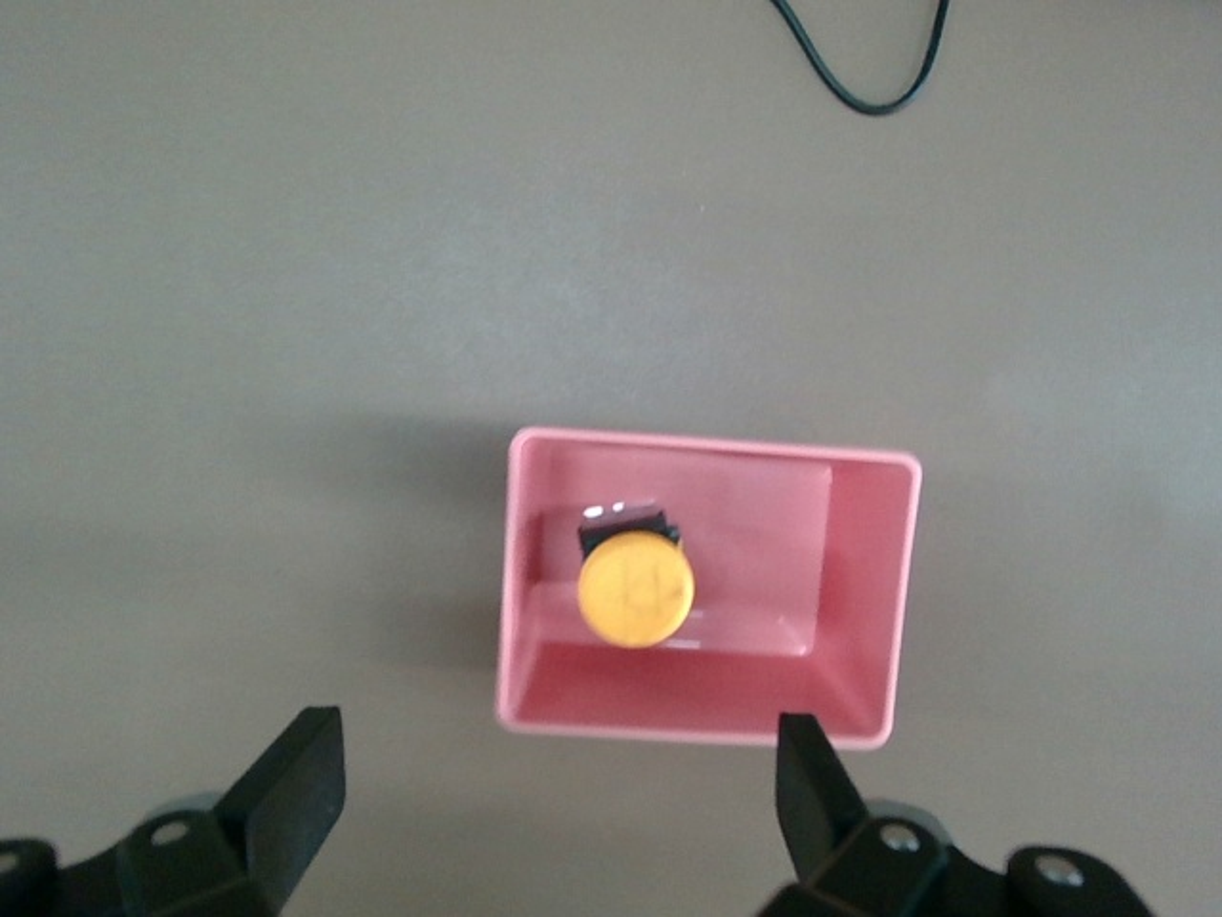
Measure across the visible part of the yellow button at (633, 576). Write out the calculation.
Actual size ≈ 3.8 cm
Edges: (579, 576), (694, 576)
Size in pixels = 694 − 579 = 115 px
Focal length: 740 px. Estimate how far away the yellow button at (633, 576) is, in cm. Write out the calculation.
Distance = focal length × actual size ÷ size in pixels = 740 × 3.8 ÷ 115 = 24.5 cm
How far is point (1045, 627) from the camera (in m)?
0.339
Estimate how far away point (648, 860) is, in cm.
34.2
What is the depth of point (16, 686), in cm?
32.2
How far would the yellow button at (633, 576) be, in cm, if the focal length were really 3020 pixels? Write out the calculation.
Distance = focal length × actual size ÷ size in pixels = 3020 × 3.8 ÷ 115 = 99.8 cm
